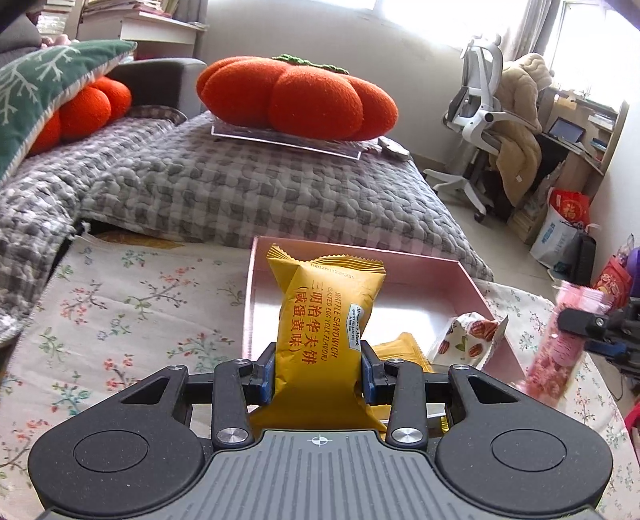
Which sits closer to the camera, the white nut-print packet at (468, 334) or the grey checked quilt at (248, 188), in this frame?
white nut-print packet
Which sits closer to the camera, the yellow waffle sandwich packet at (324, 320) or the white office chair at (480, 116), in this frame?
yellow waffle sandwich packet
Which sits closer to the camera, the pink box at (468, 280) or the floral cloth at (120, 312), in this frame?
floral cloth
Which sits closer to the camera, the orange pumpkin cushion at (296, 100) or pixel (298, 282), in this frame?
pixel (298, 282)
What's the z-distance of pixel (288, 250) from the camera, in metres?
0.305
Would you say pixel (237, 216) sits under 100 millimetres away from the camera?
no
